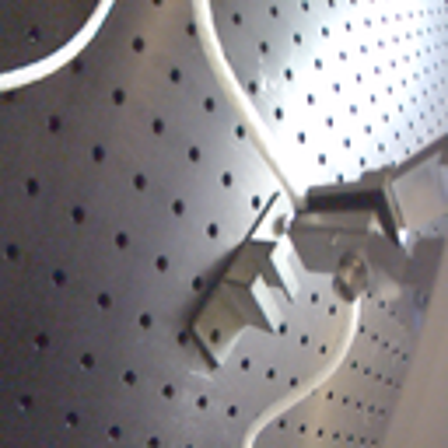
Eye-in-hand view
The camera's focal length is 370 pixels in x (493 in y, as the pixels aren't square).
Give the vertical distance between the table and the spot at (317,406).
0.0 cm.
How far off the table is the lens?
17.8 cm.
